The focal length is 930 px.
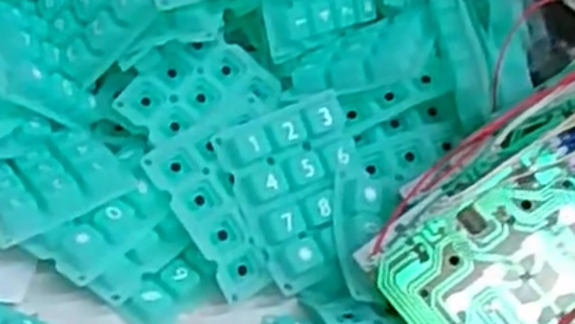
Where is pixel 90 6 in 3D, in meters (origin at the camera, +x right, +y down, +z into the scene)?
(-0.070, -0.056, 0.327)

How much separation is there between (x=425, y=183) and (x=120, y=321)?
0.110 meters

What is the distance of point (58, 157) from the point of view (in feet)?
1.039

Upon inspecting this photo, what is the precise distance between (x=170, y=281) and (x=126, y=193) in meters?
0.035

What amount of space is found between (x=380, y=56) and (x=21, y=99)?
0.423ft

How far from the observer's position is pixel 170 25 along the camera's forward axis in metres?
0.324

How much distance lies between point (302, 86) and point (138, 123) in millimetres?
62

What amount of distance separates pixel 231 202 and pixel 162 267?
0.032 meters

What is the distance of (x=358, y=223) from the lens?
31.3 cm

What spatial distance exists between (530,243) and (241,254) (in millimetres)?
90

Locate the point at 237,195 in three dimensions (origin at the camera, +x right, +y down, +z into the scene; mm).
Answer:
(-17, 12, 316)

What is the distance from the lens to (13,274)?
0.310 metres

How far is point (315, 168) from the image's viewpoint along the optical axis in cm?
32.5

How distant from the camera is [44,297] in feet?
1.017

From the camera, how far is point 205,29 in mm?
332

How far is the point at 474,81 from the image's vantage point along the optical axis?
0.338 meters

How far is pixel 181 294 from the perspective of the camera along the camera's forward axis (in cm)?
31.6

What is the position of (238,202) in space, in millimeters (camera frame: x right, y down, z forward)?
(-17, 14, 315)
